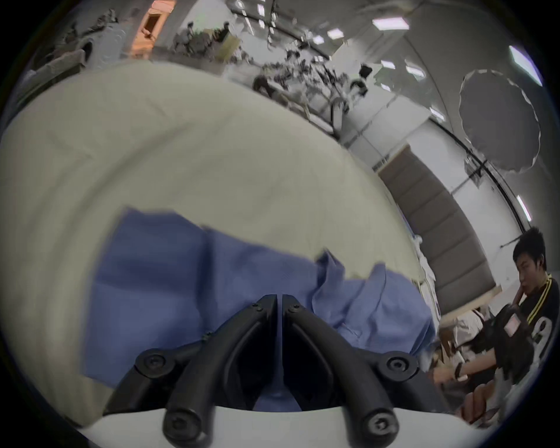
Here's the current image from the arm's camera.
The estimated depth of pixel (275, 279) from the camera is 15.4 centimeters.
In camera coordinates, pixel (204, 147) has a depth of 22.0 centimeters.
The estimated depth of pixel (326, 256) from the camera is 22.6 centimeters.
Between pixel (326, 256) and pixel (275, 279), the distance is 10.0 centimeters.
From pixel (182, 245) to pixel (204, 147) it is 16.7 centimeters.
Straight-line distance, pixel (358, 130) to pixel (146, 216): 389.2 centimeters.
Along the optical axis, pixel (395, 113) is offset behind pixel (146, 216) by 201.4 centimeters.
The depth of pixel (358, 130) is 294.9 centimeters.
